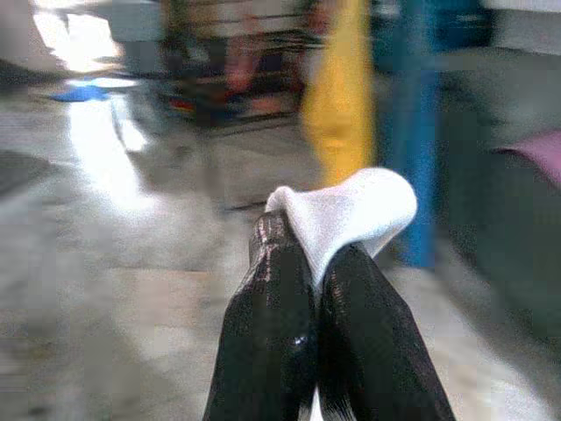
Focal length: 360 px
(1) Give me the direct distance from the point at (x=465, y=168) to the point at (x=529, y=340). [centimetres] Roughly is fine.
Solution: 45
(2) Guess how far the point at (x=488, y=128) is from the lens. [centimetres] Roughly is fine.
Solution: 83
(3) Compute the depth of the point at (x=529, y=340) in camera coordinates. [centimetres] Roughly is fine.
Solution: 86
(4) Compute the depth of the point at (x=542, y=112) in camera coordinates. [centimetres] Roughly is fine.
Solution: 83
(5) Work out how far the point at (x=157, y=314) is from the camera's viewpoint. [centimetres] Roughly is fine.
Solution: 95
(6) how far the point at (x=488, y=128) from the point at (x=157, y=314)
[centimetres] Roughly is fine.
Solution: 96
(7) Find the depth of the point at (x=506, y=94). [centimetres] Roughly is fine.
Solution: 83
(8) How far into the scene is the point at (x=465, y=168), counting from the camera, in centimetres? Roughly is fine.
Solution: 92
